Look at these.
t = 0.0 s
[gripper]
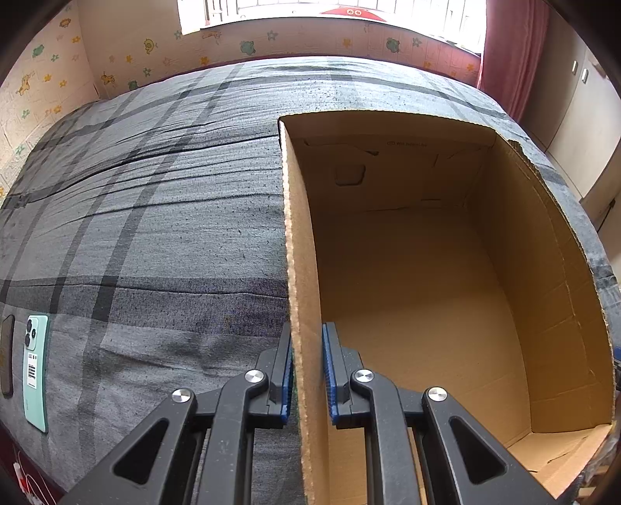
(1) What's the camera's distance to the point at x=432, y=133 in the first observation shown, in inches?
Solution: 6.6 inches
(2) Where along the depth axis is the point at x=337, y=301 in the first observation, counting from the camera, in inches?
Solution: 7.7 inches
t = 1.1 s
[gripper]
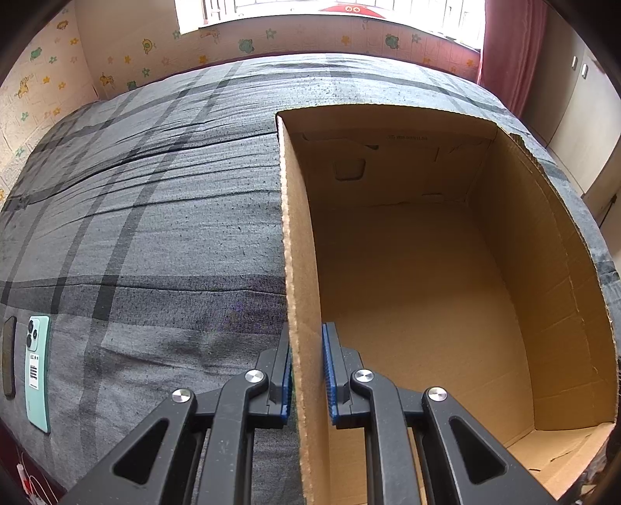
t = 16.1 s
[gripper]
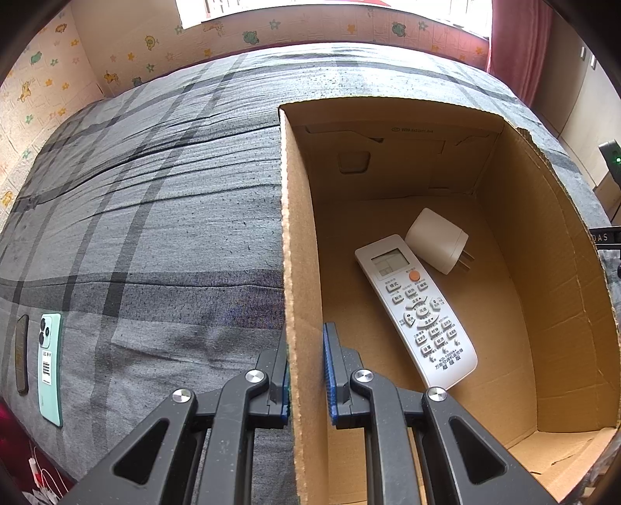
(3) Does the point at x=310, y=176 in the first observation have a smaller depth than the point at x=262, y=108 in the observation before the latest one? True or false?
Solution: true
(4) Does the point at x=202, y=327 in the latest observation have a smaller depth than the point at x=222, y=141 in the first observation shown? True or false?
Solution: true
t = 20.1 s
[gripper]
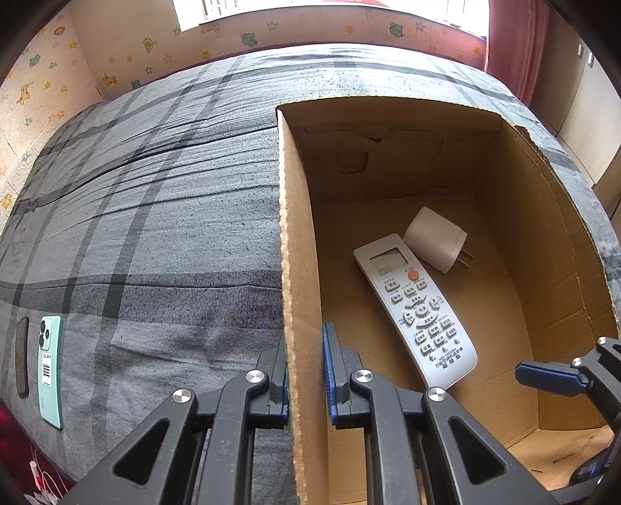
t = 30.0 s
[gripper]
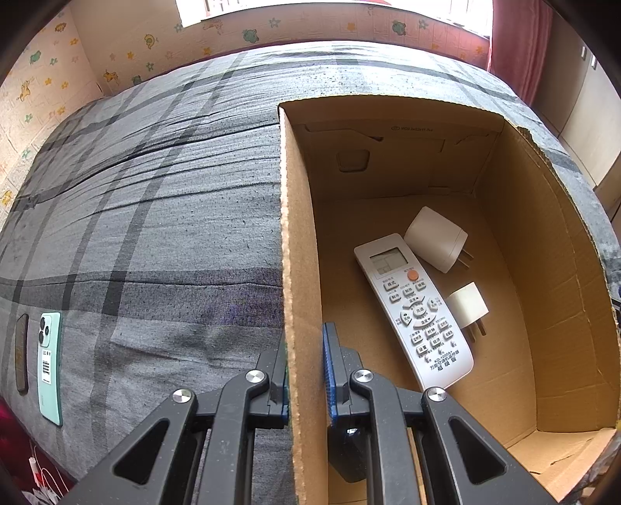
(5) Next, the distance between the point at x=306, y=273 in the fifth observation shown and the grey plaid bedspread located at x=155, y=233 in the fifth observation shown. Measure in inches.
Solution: 8.9 inches
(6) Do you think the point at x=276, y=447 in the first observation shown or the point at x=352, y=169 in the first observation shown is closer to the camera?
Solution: the point at x=276, y=447 in the first observation shown
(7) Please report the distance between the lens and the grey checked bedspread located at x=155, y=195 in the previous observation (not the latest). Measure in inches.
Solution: 10.8 inches
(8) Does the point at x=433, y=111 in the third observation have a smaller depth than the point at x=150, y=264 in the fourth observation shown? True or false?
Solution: true
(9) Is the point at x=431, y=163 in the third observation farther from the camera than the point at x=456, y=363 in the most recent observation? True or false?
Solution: true
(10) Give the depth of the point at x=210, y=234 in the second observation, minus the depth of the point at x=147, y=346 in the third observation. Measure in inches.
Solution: 2.1 inches
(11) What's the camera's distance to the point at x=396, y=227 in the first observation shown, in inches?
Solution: 9.1 inches
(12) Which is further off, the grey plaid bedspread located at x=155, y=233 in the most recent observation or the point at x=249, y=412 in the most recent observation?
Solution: the grey plaid bedspread located at x=155, y=233 in the most recent observation
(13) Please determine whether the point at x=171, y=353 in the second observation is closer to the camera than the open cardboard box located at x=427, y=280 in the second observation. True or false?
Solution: true
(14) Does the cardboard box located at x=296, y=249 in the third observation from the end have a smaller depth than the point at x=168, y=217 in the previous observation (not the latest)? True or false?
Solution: true
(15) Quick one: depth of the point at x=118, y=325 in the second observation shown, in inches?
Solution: 7.0 inches
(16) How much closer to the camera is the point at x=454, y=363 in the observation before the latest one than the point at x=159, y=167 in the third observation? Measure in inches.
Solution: 6.6 inches
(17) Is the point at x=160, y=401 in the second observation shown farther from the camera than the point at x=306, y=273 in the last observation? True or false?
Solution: true
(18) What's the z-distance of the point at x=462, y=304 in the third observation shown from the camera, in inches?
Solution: 7.0 inches
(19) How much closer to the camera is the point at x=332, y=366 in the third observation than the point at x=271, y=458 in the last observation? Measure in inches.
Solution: 1.9 inches
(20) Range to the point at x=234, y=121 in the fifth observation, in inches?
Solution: 13.3 inches
